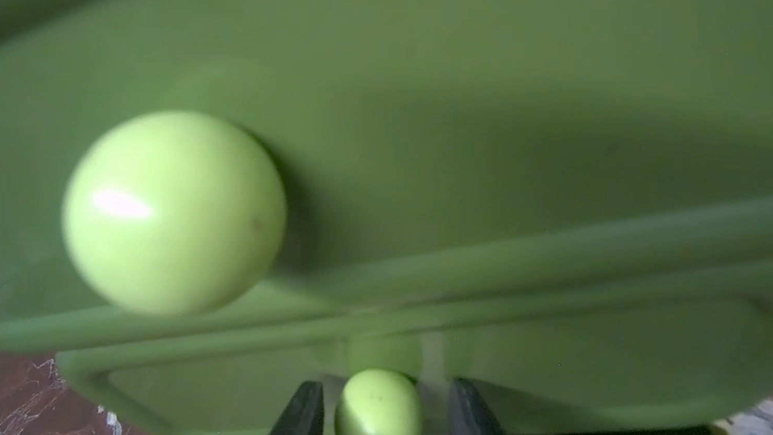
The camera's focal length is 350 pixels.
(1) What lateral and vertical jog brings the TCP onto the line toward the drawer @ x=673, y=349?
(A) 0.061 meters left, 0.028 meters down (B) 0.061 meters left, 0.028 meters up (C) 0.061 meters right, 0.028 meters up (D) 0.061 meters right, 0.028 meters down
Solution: C
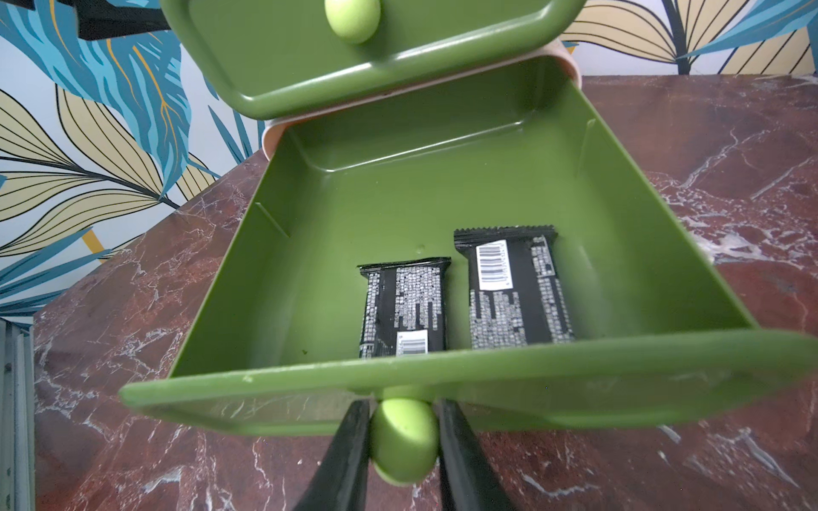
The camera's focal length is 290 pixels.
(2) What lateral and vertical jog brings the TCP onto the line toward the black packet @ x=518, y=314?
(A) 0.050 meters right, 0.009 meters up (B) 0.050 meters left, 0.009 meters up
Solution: A
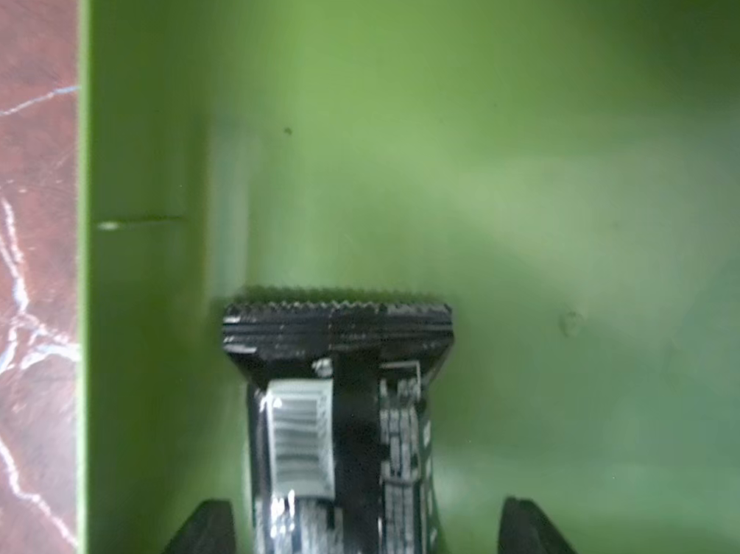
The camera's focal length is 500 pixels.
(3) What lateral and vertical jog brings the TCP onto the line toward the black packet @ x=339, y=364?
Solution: 0.006 meters left, 0.014 meters up
